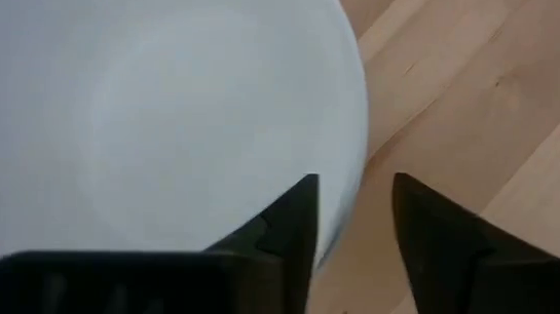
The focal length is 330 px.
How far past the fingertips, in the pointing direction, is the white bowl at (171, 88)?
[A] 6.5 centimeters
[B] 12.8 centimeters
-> A
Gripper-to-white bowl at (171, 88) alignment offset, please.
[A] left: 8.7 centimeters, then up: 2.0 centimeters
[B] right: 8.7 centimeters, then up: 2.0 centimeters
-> A
